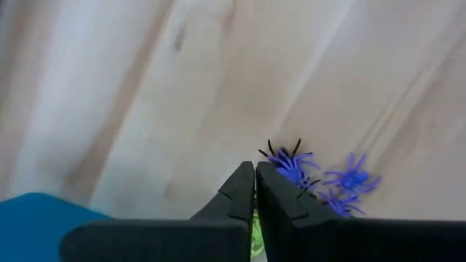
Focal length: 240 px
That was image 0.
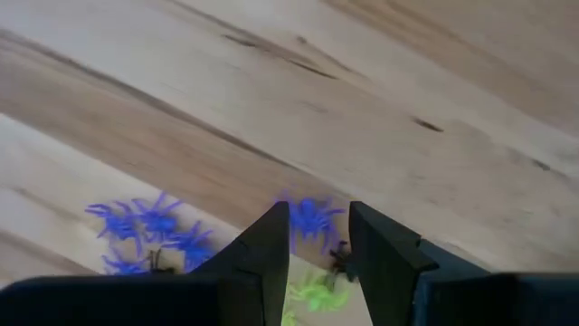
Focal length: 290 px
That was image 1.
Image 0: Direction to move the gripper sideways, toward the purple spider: right.
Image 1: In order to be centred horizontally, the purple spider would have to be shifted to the right.
